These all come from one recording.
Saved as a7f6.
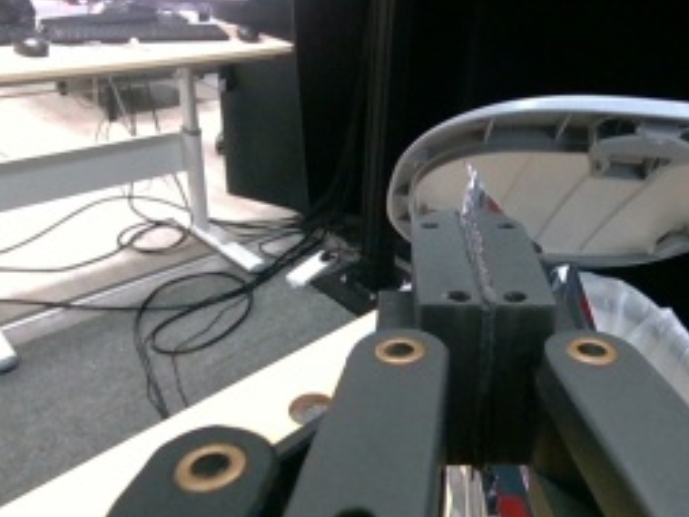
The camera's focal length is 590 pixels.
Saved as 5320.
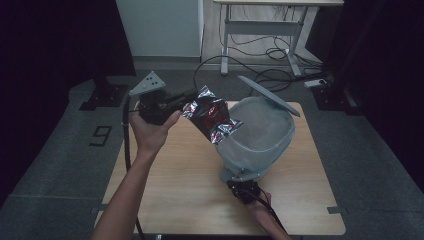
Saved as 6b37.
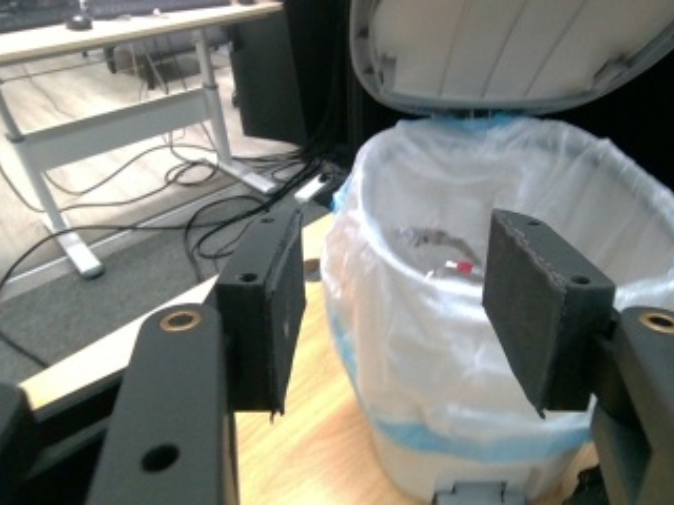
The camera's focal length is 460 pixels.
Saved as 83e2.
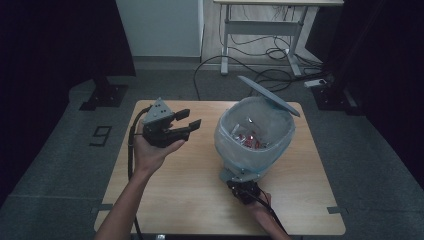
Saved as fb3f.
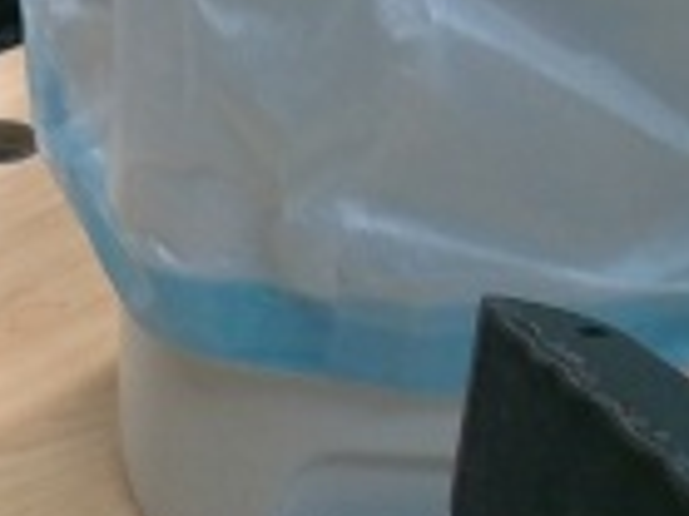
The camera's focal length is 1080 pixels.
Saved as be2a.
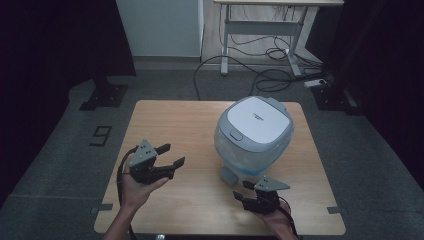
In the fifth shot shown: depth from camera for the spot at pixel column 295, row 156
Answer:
0.8 ft
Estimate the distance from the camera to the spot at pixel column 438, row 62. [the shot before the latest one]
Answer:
0.7 ft
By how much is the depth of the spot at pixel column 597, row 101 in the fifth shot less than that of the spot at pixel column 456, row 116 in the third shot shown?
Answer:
0.4 ft
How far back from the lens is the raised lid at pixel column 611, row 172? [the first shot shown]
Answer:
0.8 ft
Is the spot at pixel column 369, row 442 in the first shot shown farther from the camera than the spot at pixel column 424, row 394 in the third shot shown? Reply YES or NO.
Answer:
NO
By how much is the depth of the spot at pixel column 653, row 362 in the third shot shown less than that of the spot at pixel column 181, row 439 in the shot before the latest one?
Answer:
0.9 ft
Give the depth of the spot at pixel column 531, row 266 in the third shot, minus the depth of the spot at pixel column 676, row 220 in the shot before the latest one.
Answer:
-0.6 ft
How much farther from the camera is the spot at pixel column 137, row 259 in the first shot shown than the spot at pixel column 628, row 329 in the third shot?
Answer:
6.6 ft
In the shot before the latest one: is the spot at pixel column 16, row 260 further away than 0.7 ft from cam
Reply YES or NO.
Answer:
YES
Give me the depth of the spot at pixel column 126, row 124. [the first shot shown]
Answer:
10.2 ft
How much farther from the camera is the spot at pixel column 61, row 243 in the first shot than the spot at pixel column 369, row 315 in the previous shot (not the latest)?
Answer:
6.3 ft
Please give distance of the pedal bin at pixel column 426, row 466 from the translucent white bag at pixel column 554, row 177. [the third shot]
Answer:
0.8 ft
